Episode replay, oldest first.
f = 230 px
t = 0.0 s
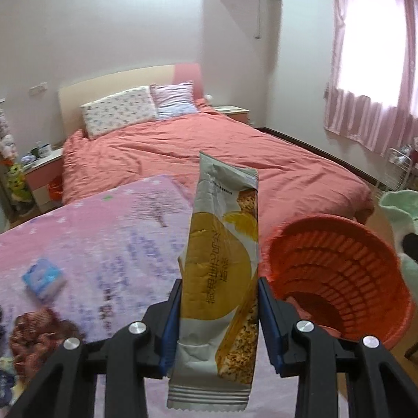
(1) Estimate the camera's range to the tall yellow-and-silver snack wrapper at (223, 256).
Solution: Around 4.2 inches
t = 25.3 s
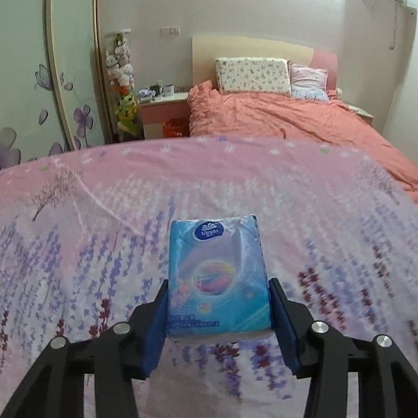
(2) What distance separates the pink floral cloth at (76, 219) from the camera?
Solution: Around 9.6 inches
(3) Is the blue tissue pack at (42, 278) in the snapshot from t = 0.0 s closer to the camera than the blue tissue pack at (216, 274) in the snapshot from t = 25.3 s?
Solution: No
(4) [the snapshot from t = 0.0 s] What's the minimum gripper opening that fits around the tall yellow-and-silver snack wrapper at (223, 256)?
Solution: Around 1.4 inches
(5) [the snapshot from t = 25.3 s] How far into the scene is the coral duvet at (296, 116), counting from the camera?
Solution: Around 53.2 inches
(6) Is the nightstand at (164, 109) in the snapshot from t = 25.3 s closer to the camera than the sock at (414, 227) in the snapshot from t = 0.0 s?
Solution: No
